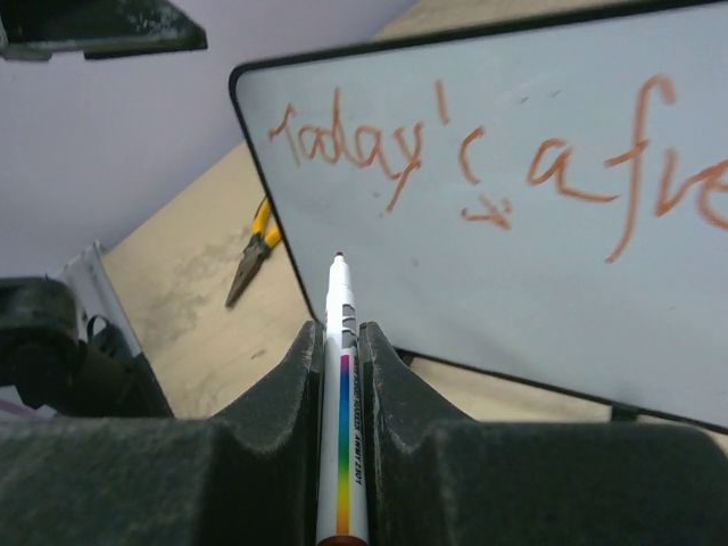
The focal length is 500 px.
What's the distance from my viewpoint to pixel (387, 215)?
0.292 m

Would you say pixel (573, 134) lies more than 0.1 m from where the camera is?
yes

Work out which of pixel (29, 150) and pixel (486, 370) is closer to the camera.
pixel (486, 370)

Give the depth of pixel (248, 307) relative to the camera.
0.482 m

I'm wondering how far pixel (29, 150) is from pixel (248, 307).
0.363 m

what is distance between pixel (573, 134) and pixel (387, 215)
0.113 m

